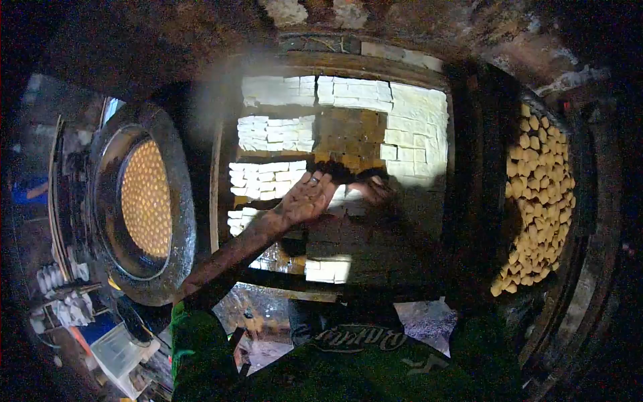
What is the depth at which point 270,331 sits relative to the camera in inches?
55.74

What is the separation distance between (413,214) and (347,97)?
0.309 meters

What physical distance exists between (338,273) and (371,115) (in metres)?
0.390

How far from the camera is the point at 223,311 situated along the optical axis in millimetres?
1392

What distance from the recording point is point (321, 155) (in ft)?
1.546

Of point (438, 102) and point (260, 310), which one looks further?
point (260, 310)

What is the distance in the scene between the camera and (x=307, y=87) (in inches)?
16.79

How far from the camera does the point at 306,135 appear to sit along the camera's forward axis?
0.443 meters

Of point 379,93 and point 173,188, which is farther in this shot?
point 173,188

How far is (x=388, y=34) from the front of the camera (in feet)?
1.877

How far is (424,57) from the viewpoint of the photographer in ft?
1.913

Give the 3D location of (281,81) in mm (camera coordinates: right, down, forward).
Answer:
(-99, -294, 426)

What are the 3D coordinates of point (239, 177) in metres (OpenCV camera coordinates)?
(-0.193, -0.060, 0.446)

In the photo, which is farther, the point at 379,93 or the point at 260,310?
the point at 260,310

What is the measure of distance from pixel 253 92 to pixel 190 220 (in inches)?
20.09

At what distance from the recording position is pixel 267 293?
4.417ft

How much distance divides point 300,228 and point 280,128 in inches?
9.13

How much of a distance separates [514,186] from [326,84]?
515mm

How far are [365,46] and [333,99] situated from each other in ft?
1.453

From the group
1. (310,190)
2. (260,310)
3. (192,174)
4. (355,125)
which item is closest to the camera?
(310,190)

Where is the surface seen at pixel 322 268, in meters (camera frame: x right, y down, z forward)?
(0.000, 0.156, 0.479)

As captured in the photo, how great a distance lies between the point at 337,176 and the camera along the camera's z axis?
1.575 ft

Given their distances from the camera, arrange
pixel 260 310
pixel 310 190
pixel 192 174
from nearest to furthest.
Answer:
pixel 310 190 → pixel 192 174 → pixel 260 310
